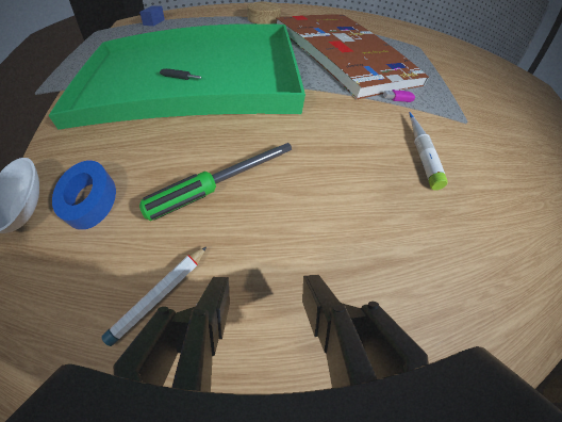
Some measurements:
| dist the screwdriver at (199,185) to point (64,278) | 13.8 centimeters. |
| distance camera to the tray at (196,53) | 27.7 centimeters. |
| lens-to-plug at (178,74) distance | 24.1 centimeters. |
